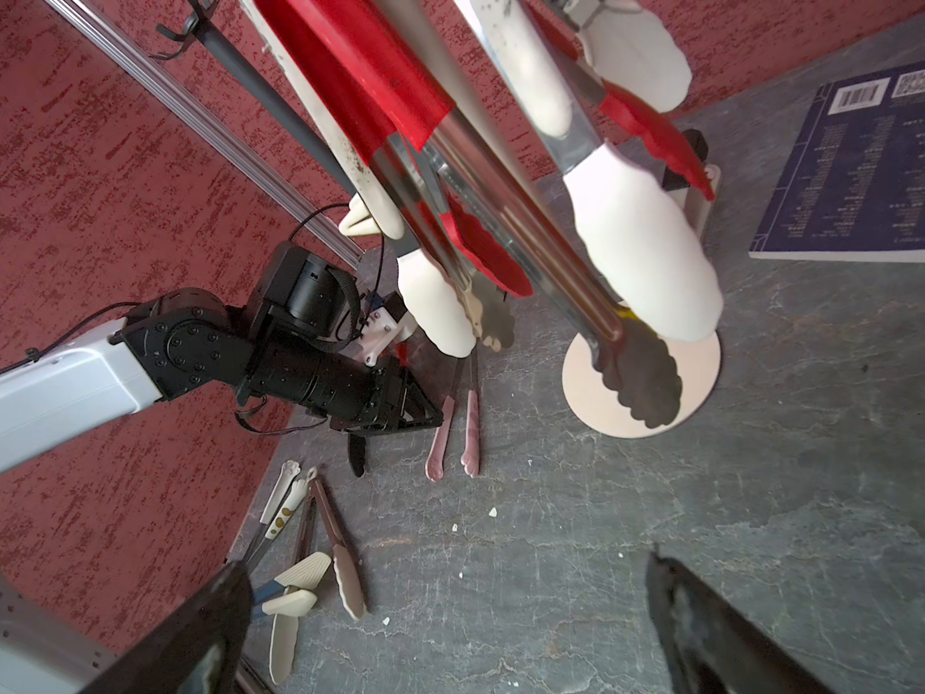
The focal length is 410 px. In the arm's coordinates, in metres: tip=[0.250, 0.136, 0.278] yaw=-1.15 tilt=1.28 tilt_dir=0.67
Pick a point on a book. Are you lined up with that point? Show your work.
Book: pixel (895, 185)
Where the gripper would land if lowered vertically: (721, 687)
Error right in the image: about 0.234 m
Error up in the image: about 0.272 m
Image right, in the arm's axes = (cos(yaw), sin(yaw)) = (cos(-1.15), sin(-1.15)) = (0.408, -0.913)
Image up, in the arm's axes = (-sin(yaw), cos(yaw)) = (0.913, 0.408)
Move = error right * image right + error up * image up = 0.234 * (0.408, -0.913) + 0.272 * (0.913, 0.408) = (0.344, -0.103) m
Target = tip + move = (0.250, 0.136) + (0.344, -0.103) = (0.594, 0.033) m
Distance to move = sqrt(0.344^2 + (-0.103)^2) = 0.359 m
Lined up (within 0.02 m)? 0.359 >= 0.02, so no
